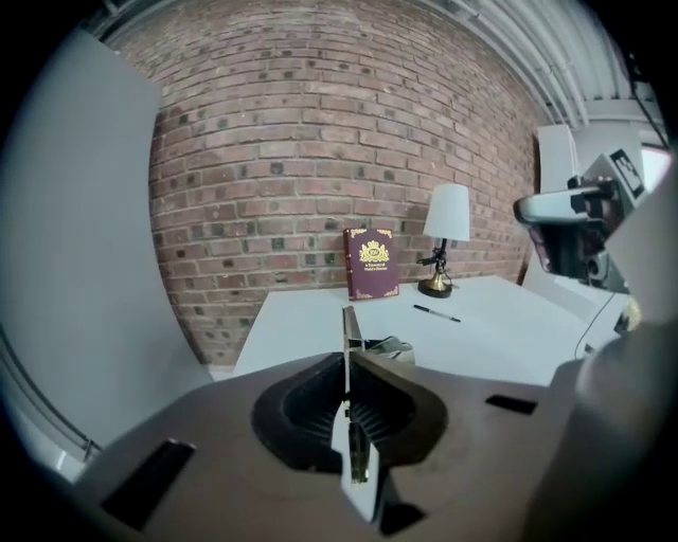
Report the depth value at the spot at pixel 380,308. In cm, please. Estimated at 45.3 cm.
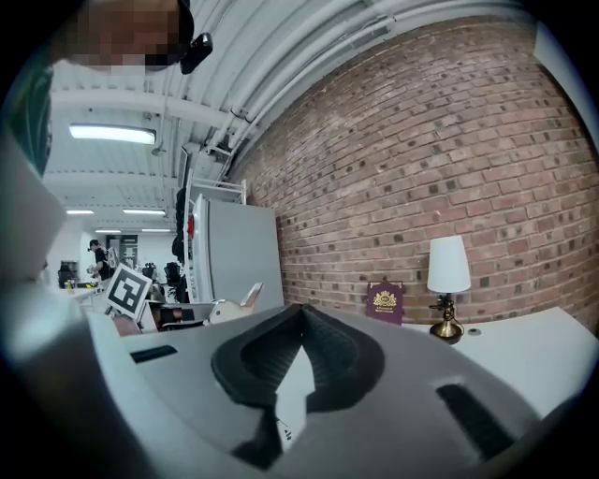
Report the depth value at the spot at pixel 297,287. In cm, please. Estimated at 101.0 cm.
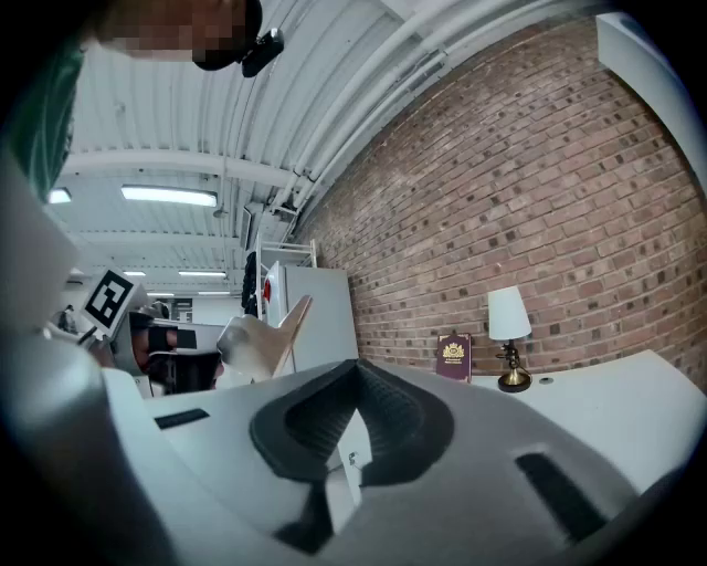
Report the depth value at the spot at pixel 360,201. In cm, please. Estimated at 130.0 cm.
